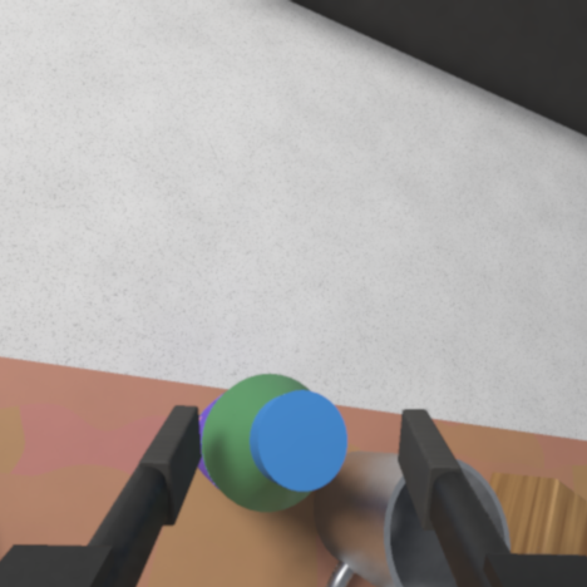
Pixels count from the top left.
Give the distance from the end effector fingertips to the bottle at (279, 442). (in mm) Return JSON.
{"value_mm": 15}
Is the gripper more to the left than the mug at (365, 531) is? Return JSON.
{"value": true}
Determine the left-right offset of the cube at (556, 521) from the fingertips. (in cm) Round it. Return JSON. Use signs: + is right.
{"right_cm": 16}
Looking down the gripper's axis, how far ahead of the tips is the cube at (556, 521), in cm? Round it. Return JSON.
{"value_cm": 8}
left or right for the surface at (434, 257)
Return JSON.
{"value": "right"}
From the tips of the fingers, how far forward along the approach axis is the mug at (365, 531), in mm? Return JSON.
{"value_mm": 33}
